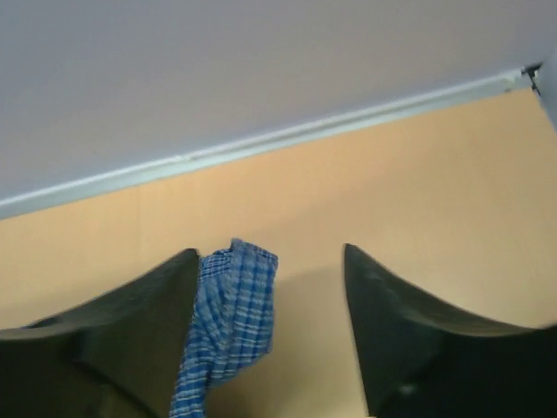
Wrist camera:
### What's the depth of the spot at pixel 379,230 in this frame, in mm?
It's roughly 469 millimeters from the lens.

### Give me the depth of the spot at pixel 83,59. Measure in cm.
Close to 38.5 centimeters.

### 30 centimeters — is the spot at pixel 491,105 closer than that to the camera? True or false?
False.

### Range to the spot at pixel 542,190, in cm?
Somewhere near 44.4 centimeters.

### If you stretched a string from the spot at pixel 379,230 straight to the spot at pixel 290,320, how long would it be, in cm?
They're about 16.1 centimeters apart.

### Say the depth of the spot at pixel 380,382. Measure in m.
Depth: 0.094 meters.

